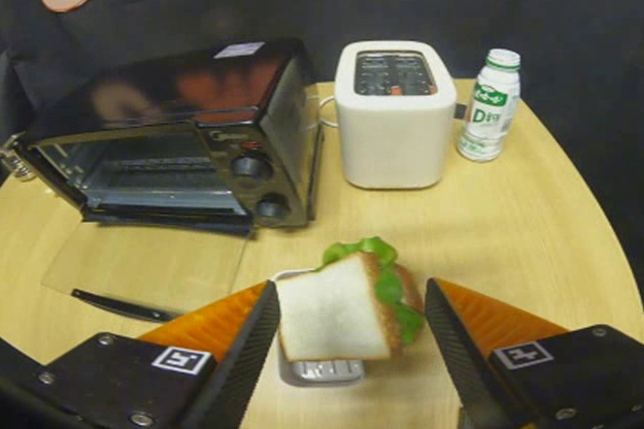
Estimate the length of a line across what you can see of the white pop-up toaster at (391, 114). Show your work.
Actual size ~ 10.9 cm
Edges: (338, 114), (453, 114)
Size in pixels = 453 - 338 = 115 px
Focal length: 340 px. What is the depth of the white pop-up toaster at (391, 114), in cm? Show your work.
Depth = focal length * actual size / size in pixels = 340 * 10.9 / 115 = 32.2 cm
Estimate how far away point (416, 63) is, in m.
0.370
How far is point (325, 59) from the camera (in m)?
0.650
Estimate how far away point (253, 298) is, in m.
0.127
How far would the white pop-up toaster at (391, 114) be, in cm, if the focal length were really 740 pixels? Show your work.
Depth = focal length * actual size / size in pixels = 740 * 10.9 / 115 = 70.1 cm
